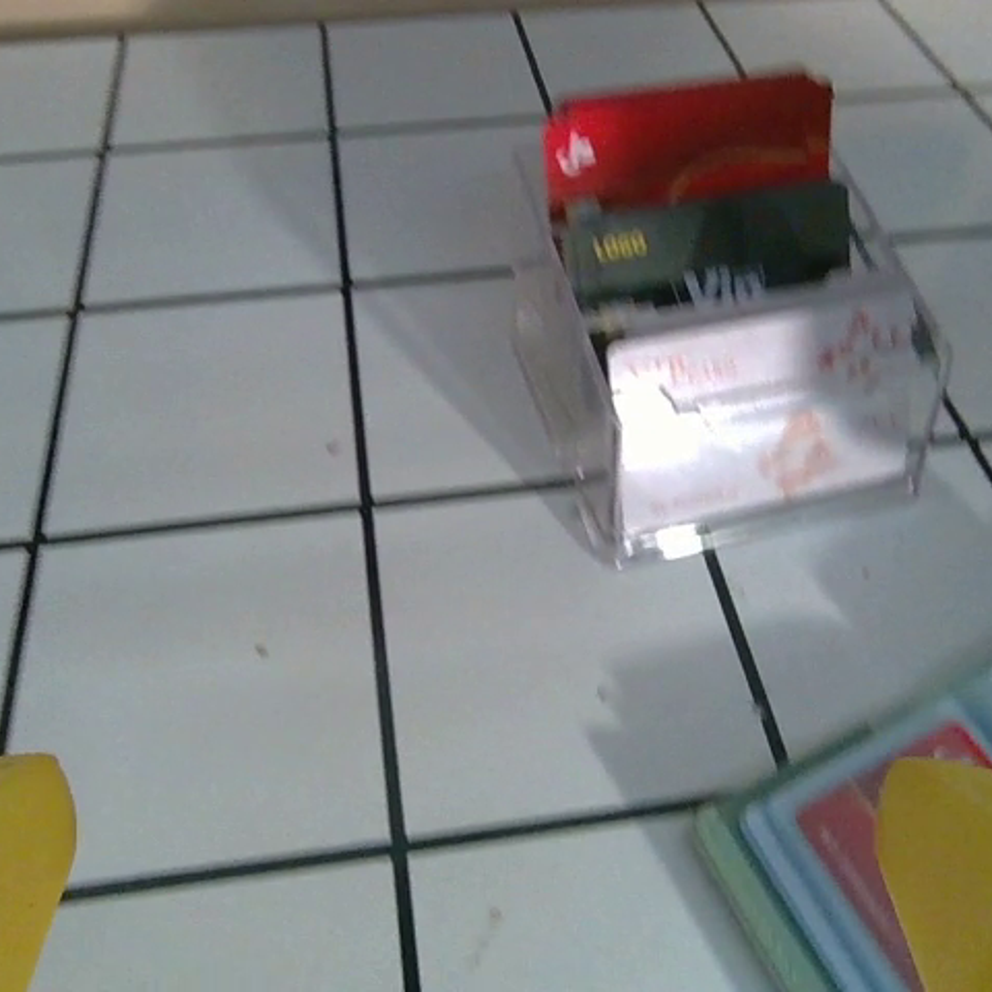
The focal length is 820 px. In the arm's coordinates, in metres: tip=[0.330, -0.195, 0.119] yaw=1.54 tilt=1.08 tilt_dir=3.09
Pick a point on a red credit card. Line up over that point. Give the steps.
Red credit card: at (728, 135)
Going straight down, the gripper lands at: (452, 936)
Gap right in the picture ≈ 0.080 m
Gap up in the picture ≈ 0.208 m
Picture right, in the arm's axes = (cos(yaw), sin(yaw)) = (cos(1.54), sin(1.54)) = (0.031, 1.000)
Picture up, in the arm's axes = (-sin(yaw), cos(yaw)) = (-1.000, 0.031)
Move = gap right × picture right + gap up × picture up = 0.080 × (0.031, 1.000) + 0.208 × (-1.000, 0.031) = (-0.206, 0.086) m
New position = tip + move = (0.330, -0.195) + (-0.206, 0.086) = (0.124, -0.109) m
Length of the move = √((-0.206)² + 0.086²) = 0.223 m
Lined up before moving (within 0.02 m)? 0.223 ≥ 0.02, so no
